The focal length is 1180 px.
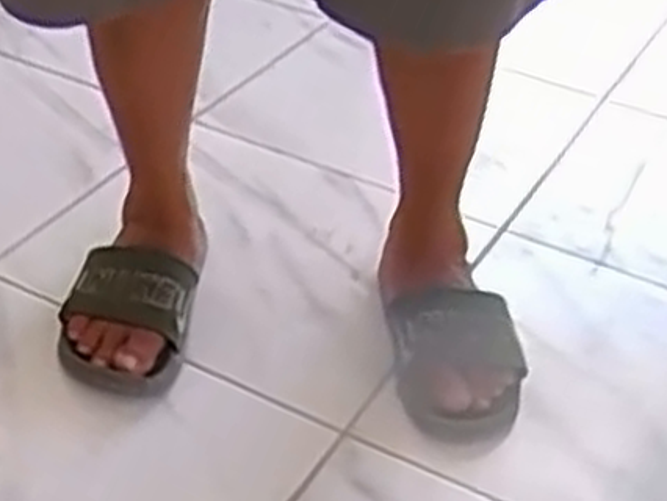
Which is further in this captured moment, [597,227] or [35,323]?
[597,227]

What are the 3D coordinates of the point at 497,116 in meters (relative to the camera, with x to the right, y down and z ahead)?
(0.207, -0.171, 1.577)

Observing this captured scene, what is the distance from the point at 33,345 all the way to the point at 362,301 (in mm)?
330

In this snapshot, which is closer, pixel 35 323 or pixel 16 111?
pixel 35 323

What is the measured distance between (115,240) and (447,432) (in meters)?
0.37

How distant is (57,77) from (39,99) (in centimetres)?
4.8

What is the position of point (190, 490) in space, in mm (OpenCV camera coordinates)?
(-117, 197, 959)

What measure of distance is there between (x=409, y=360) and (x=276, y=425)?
138 mm

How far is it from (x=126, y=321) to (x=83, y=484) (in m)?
0.17

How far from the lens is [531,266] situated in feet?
4.32

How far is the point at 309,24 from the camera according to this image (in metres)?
1.81

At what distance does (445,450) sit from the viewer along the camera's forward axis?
1.03m

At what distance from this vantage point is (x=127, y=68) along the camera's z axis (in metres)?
1.05

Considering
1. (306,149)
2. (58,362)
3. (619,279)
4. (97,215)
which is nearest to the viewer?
(58,362)

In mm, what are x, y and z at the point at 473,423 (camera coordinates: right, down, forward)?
(121, 152, 1057)

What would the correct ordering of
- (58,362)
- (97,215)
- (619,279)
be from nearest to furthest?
(58,362) < (97,215) < (619,279)

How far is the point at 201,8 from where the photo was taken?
1076 millimetres

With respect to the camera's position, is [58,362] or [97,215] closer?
[58,362]

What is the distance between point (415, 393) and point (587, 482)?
161 mm

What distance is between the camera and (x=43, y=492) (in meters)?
0.94

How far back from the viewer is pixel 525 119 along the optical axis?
1.56 m

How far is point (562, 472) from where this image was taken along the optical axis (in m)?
1.04

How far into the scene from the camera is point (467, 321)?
1.12 meters
